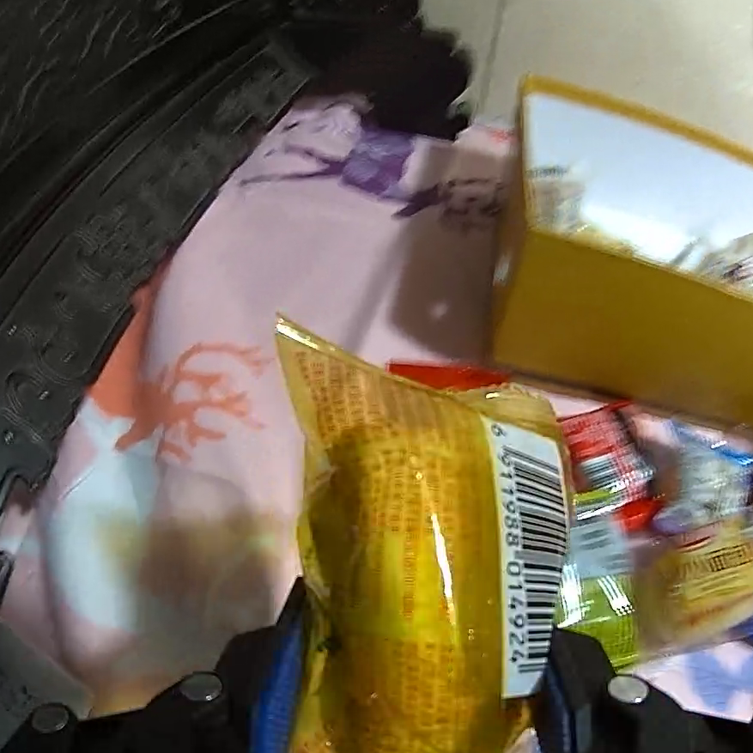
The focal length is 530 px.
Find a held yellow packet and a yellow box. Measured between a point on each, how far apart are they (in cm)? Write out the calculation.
Held yellow packet: at (422, 596), depth ~ 8.6 cm
Yellow box: at (713, 355), depth ~ 26.3 cm
Offset in the image plane ~ 18.9 cm
Depth offset = 26.3 - 8.6 = 17.7 cm
Total distance = sqrt(offset in the image plane**2 + depth offset**2) = sqrt(18.9**2 + 17.7**2) = 25.9 cm
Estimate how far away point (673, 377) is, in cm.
28.8
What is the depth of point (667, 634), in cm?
23.2
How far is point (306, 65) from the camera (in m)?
0.404
